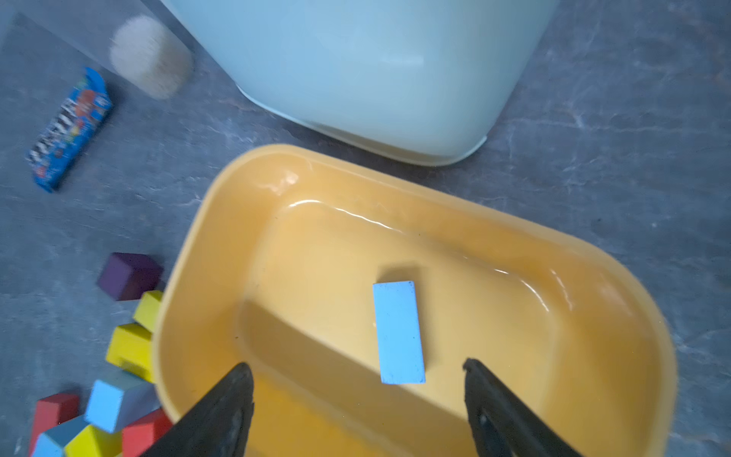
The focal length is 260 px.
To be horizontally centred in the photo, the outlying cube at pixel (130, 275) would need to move right.
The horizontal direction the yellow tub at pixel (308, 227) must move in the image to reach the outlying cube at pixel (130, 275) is left.
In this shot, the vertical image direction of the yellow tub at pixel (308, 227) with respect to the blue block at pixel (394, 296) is up.
